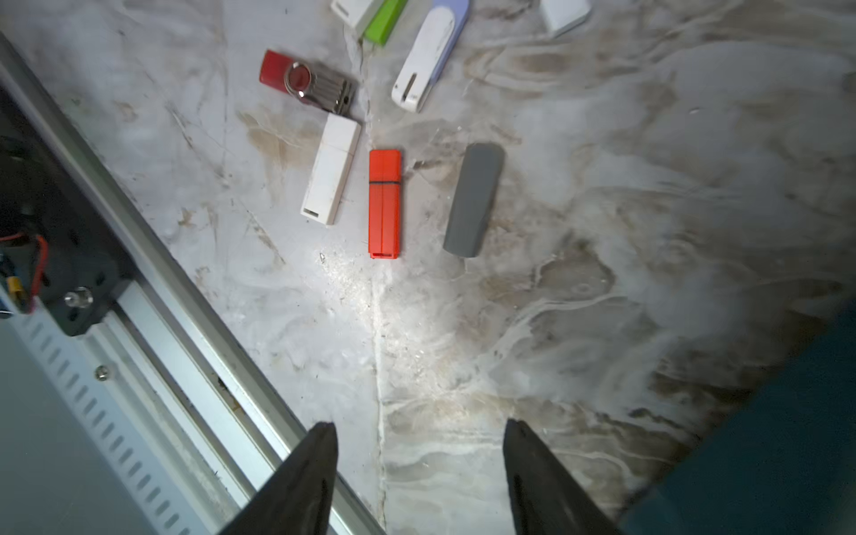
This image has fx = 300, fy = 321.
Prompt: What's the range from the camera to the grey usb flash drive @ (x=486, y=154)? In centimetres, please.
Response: 15.4 centimeters

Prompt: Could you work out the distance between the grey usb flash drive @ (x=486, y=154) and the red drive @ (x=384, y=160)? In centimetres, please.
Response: 5.3 centimeters

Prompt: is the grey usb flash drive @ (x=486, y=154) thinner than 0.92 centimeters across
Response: no

